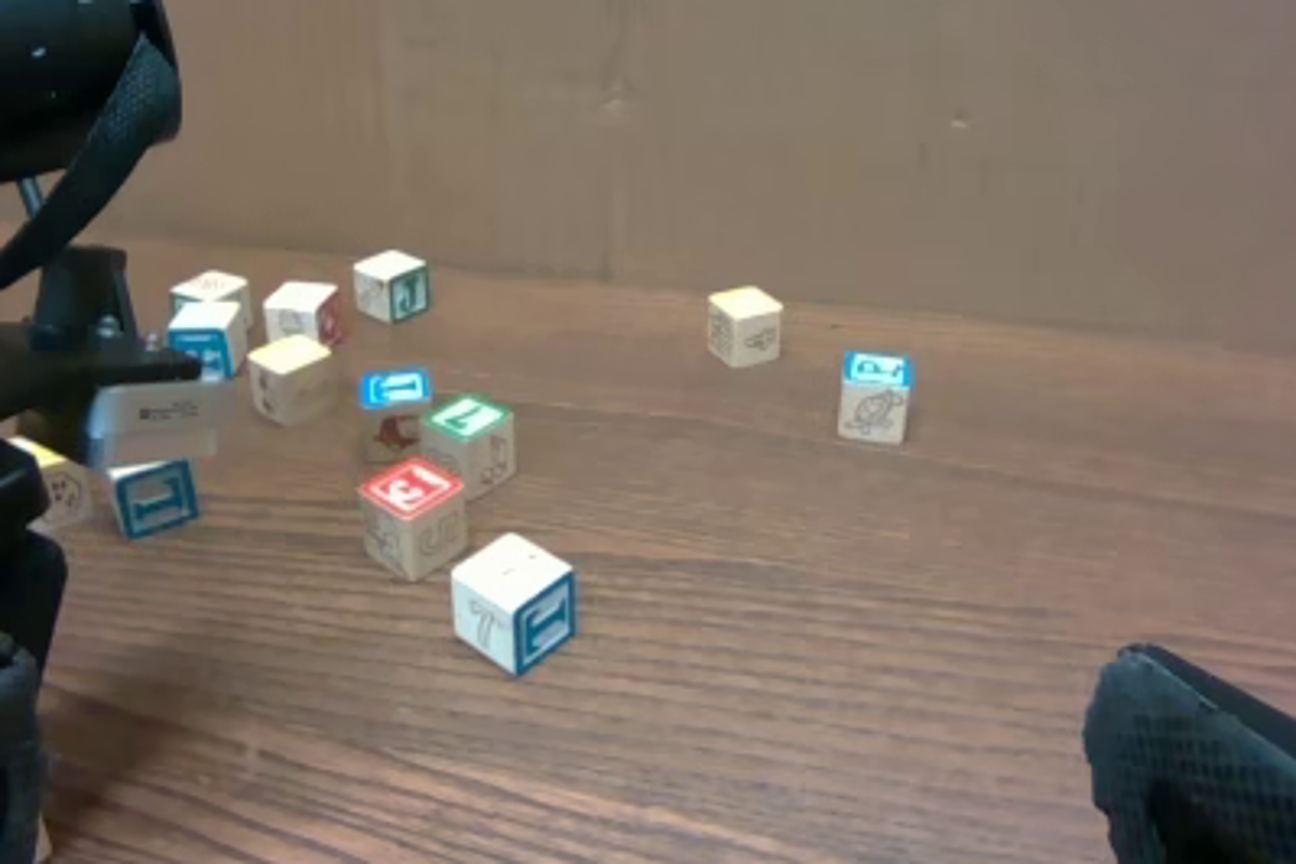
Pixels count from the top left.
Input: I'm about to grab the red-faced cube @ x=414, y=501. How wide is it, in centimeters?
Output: 3.7 centimeters or so.
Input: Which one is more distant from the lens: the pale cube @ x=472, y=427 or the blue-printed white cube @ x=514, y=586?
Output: It would be the pale cube.
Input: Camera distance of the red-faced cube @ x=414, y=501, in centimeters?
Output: It's 39.5 centimeters away.
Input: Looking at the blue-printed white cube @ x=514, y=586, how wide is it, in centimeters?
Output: About 4.4 centimeters, judging by the image.
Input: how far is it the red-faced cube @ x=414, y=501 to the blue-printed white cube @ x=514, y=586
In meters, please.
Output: That's roughly 0.063 meters.
